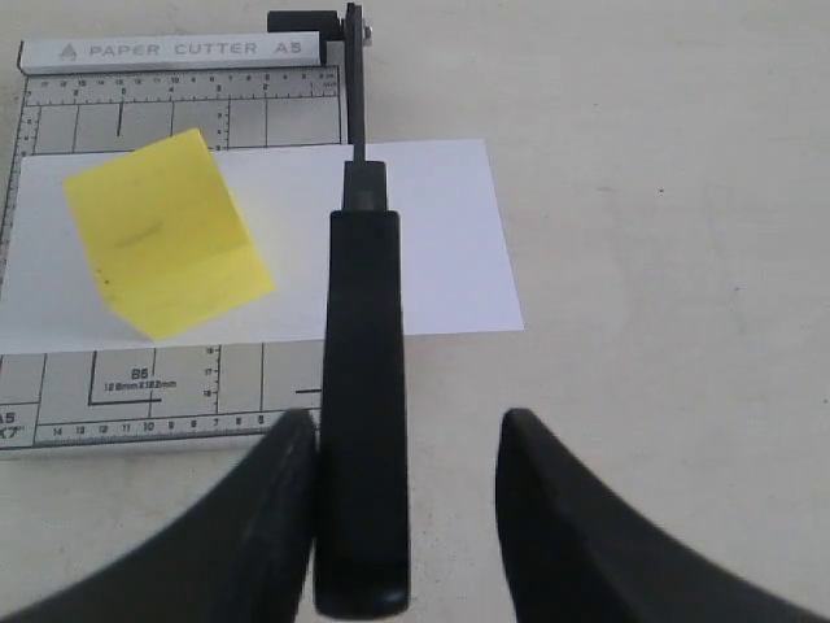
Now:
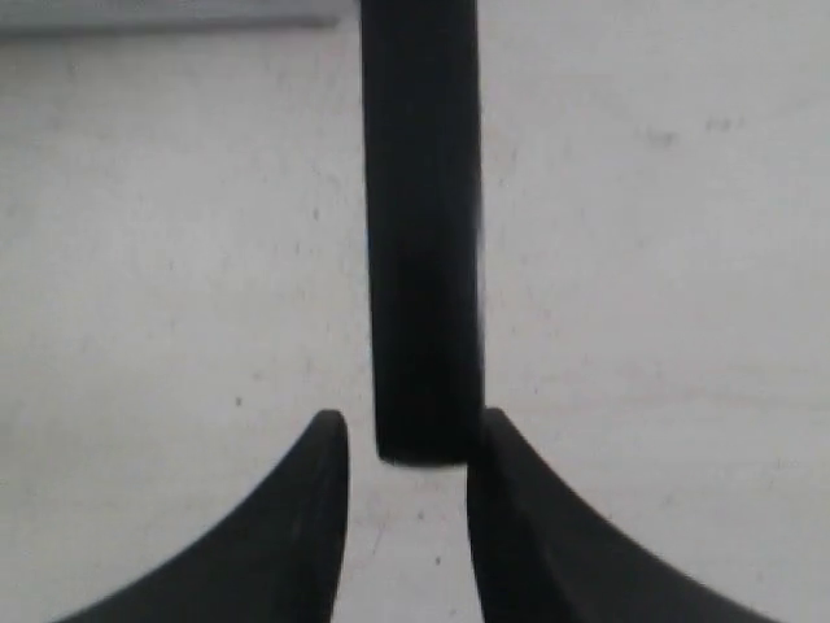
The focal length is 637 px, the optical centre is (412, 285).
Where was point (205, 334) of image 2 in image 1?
out of view
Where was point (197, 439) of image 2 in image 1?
out of view
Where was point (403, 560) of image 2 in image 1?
out of view
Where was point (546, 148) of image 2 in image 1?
[447, 517]
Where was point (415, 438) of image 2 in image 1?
moved
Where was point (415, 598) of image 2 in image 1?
out of view
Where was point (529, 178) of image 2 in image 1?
[439, 535]
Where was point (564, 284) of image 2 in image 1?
[460, 597]
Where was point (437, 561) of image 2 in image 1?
out of view
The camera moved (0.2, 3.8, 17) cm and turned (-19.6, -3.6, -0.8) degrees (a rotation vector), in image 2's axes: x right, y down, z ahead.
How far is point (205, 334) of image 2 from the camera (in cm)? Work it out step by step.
In image 1: out of view, so can't triangulate
Depth by eye: about 16.9 cm
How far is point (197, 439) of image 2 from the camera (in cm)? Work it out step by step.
In image 1: out of view, so can't triangulate
Depth by eye: about 16.9 cm
